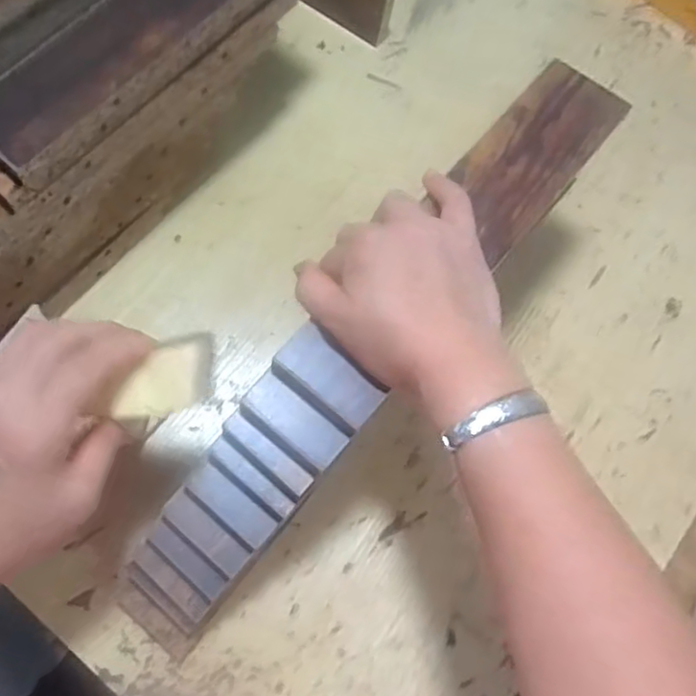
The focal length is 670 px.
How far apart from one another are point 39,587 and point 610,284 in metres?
0.504

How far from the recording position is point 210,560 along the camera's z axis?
406 millimetres

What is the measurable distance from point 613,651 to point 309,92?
510 millimetres

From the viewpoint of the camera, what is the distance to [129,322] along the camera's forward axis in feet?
1.694

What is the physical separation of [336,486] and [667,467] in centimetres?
24.7

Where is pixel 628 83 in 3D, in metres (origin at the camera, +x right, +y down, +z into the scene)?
(0.252, -0.244, 0.671)

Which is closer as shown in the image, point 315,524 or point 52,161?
point 52,161

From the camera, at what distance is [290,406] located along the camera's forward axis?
373 mm

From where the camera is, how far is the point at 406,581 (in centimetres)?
49.0

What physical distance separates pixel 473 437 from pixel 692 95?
1.694ft

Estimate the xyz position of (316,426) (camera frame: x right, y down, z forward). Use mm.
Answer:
(-20, 43, 370)

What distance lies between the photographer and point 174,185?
527mm

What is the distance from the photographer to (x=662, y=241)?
620mm

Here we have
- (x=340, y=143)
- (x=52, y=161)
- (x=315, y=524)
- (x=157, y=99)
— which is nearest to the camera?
(x=52, y=161)

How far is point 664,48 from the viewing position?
69.2cm

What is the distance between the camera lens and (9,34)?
42.3 cm

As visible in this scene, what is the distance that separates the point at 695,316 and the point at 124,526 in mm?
484

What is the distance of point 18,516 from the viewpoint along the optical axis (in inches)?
11.35

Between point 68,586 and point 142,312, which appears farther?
point 142,312

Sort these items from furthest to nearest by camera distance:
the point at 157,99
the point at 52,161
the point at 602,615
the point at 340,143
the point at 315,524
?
the point at 340,143
the point at 315,524
the point at 157,99
the point at 52,161
the point at 602,615

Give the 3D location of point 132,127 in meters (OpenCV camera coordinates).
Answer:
(-0.145, -0.147, 0.429)

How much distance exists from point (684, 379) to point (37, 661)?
1.157 metres

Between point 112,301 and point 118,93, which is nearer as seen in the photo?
point 118,93
